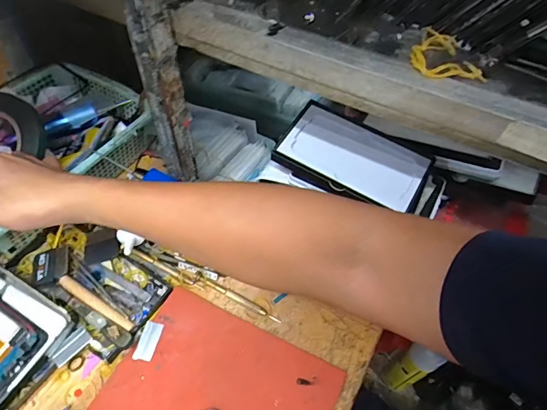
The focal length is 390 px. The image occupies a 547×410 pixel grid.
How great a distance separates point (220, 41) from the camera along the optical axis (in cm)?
36.9

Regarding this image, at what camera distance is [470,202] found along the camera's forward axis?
0.520 m

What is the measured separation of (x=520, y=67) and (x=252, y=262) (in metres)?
0.259

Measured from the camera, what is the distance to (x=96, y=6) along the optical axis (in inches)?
17.46

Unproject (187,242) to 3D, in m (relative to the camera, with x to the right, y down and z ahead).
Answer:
(-0.072, 0.031, 0.330)

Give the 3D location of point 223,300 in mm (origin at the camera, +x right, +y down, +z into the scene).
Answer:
(-56, 106, 435)

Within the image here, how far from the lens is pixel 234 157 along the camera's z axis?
703 mm

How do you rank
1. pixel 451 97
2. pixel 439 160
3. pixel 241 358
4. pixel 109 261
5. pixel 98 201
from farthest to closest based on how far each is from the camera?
pixel 439 160 → pixel 109 261 → pixel 241 358 → pixel 98 201 → pixel 451 97

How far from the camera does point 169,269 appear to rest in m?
0.448

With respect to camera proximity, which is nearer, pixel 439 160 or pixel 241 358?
pixel 241 358

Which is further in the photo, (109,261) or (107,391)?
(109,261)

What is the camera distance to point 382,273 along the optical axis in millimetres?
276

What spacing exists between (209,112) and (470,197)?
1.582 feet

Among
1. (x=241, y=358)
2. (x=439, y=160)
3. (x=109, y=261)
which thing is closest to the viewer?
(x=241, y=358)

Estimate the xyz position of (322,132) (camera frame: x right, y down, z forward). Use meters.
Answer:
(0.062, -0.092, 0.498)

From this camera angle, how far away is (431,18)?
0.323 metres

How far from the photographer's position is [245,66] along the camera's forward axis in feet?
1.242

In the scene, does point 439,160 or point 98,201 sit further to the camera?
point 439,160

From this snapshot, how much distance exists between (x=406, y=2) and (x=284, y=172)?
9.66 inches

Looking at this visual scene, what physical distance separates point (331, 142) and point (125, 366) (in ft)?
1.115

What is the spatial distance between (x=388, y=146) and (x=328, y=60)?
193 mm

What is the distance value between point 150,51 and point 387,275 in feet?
0.961

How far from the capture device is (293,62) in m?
0.343
